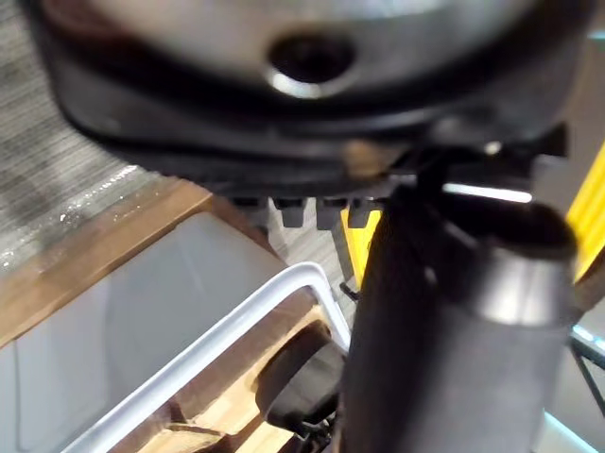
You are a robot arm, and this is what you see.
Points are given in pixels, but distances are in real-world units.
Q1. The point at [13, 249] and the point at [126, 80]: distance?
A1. 88.9 centimetres

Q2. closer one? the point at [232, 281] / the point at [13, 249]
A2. The point at [232, 281]

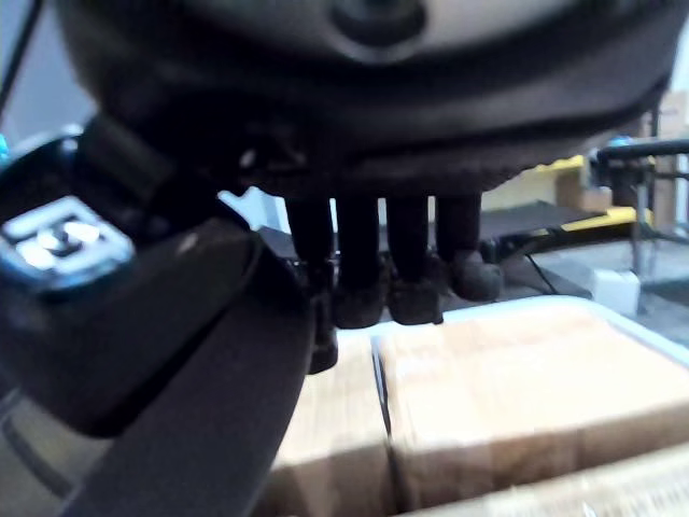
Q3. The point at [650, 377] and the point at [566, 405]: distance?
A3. 6.7 centimetres

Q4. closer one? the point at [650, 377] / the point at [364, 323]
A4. The point at [364, 323]

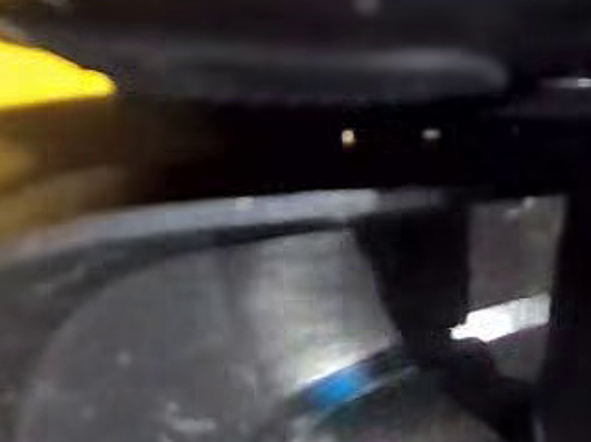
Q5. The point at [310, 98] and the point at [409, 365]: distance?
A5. 5.7 centimetres

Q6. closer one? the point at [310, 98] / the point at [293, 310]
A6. The point at [310, 98]

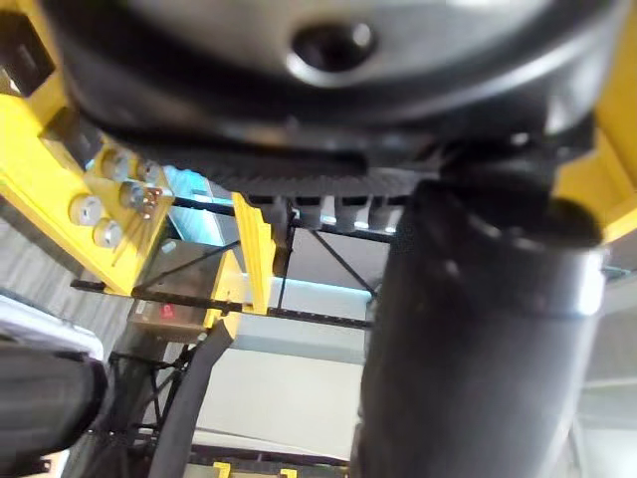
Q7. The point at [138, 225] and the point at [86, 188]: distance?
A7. 22.8 centimetres

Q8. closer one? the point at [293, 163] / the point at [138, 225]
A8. The point at [293, 163]

